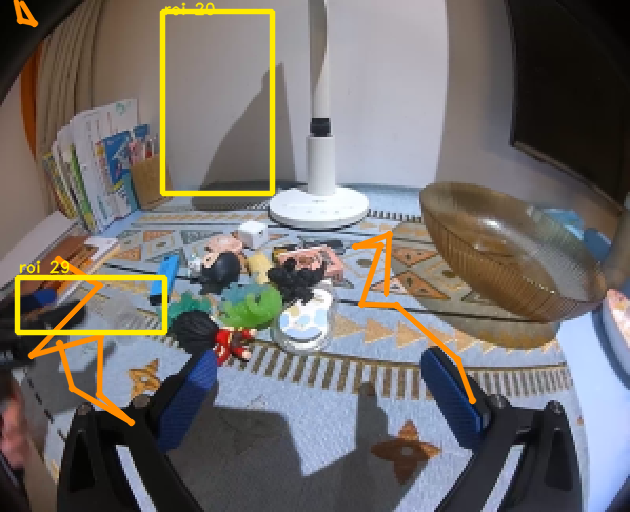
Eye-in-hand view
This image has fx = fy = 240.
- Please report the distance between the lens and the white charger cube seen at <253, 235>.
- 27.7 cm
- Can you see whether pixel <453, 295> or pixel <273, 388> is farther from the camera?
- Pixel <453, 295>
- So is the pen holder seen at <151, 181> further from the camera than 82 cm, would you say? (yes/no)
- No
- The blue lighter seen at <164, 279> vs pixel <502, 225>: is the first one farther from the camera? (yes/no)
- No
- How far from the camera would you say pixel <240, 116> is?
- 39.1 cm
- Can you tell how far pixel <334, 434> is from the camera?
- 12.8 cm
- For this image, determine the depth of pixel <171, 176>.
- 49.7 cm
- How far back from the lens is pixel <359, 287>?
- 23.5 cm
